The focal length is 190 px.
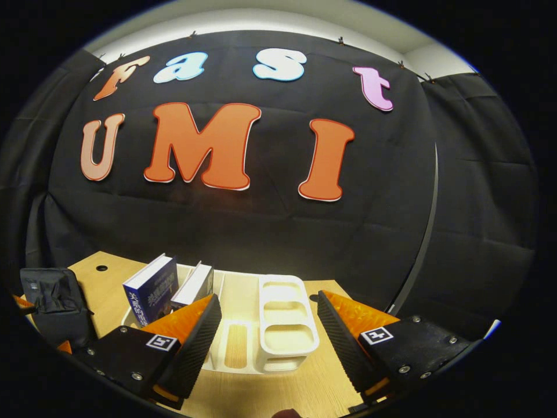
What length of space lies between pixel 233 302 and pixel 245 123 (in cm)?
54.1

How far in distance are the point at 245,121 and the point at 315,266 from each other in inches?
23.92

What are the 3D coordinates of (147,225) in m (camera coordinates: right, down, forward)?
(-0.460, 0.063, 0.544)

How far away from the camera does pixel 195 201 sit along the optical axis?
53.7 cm

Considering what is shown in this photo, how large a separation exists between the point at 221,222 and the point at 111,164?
0.493 meters

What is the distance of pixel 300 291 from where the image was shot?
349mm

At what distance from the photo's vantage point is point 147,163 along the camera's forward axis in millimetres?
476

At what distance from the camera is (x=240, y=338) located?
332 mm

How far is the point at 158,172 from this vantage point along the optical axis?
0.490m

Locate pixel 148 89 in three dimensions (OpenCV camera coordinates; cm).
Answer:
(-44.8, -50.2, 41.4)

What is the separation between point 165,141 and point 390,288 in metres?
1.145

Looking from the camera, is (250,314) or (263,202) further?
(263,202)

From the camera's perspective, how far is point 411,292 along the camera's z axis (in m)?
0.667

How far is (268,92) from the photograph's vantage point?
0.474m

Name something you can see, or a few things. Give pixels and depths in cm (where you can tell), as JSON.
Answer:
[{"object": "schoolbag", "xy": [54, 305]}, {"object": "blue book", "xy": [150, 290], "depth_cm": 20.7}, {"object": "bookshelf", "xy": [289, 325], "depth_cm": 26.1}]

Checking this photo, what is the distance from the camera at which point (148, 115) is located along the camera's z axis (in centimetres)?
42.9

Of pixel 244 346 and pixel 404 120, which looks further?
pixel 404 120

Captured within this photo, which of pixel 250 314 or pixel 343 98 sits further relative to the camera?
pixel 343 98
